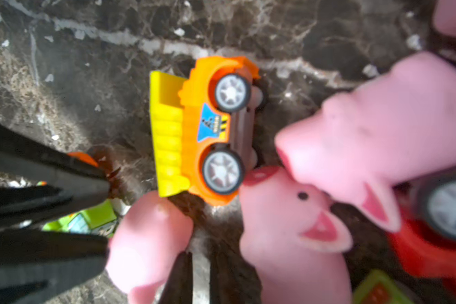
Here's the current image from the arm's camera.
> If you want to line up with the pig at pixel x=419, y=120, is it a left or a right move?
right
